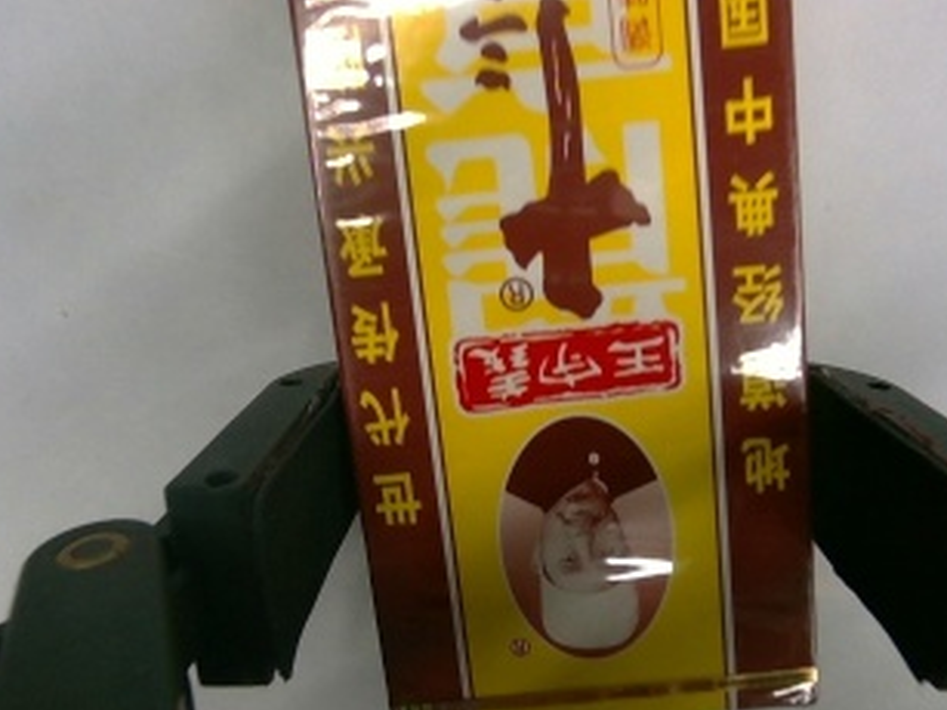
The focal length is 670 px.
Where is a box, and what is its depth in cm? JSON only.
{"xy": [575, 368], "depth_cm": 8.2}
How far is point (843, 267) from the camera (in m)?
0.105
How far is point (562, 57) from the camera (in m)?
0.076
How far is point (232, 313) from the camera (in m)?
0.108
